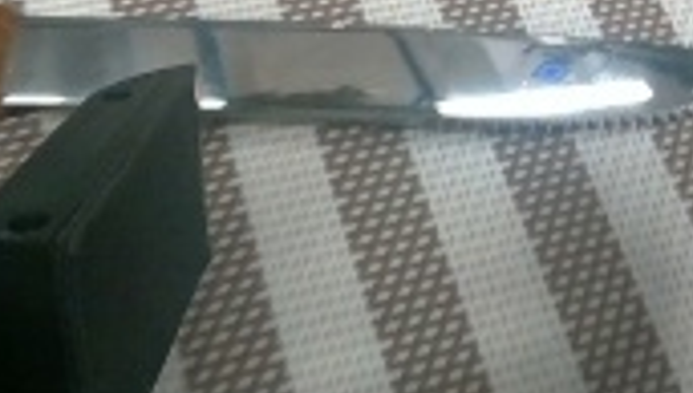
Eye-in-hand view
Checking the point at (91,245) against the point at (228,103), the farther from the camera turns out to be the point at (228,103).
Seen from the camera, the point at (468,192) lies at a depth of 4.6in.
Relative to the camera, the striped placemat at pixel (520,305) sits at a depth of 4.4in.
